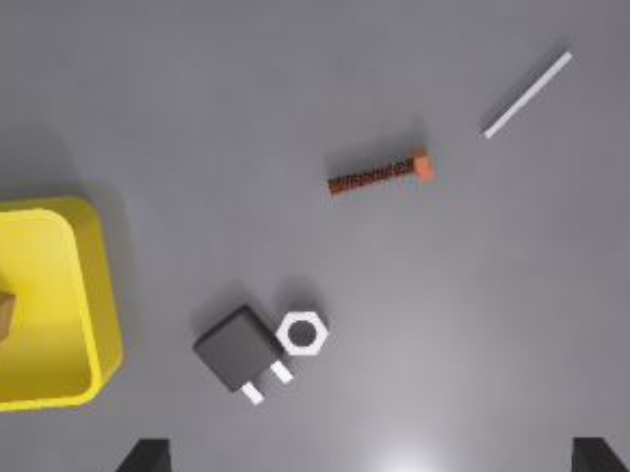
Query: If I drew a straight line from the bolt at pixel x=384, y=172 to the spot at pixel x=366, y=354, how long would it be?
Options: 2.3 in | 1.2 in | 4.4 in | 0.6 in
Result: 4.4 in
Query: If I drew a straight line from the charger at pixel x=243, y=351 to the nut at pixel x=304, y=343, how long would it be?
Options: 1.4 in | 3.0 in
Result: 1.4 in
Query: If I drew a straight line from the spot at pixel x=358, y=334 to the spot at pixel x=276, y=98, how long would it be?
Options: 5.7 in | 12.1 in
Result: 5.7 in
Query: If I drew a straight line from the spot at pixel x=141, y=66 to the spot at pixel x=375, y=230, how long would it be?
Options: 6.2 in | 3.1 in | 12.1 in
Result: 6.2 in
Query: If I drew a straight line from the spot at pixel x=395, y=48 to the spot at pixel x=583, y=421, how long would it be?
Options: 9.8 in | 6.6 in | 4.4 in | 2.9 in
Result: 9.8 in
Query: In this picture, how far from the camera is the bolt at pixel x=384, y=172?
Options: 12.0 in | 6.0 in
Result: 12.0 in
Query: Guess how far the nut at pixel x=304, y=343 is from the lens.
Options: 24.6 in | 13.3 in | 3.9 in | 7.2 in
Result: 13.3 in
